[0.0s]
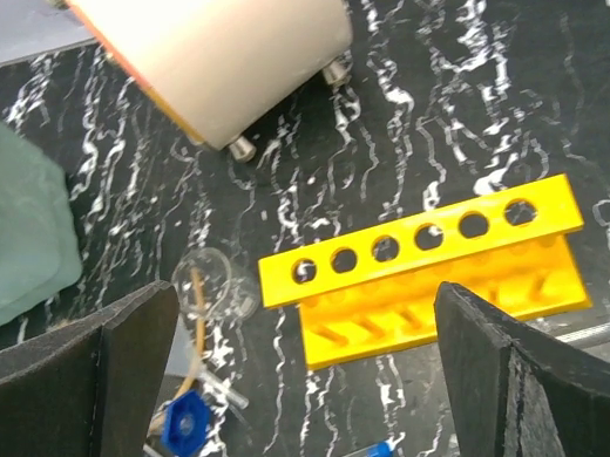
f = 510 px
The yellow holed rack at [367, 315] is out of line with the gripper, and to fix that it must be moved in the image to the left.
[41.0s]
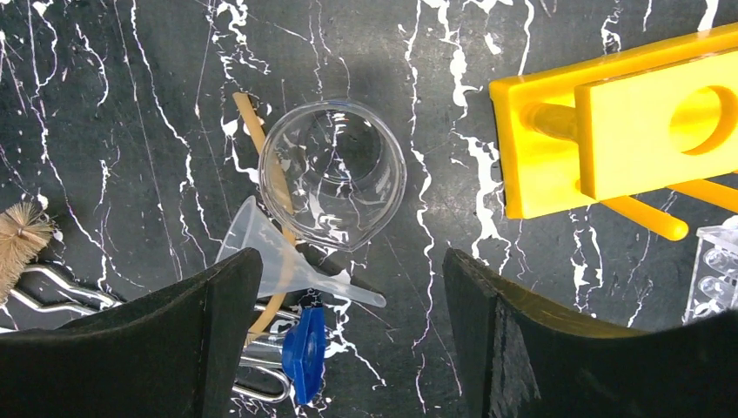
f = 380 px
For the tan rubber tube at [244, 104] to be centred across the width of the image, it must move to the right.
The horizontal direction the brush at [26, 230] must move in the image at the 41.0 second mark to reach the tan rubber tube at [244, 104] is right.
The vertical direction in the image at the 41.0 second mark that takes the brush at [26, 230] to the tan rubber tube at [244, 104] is up.
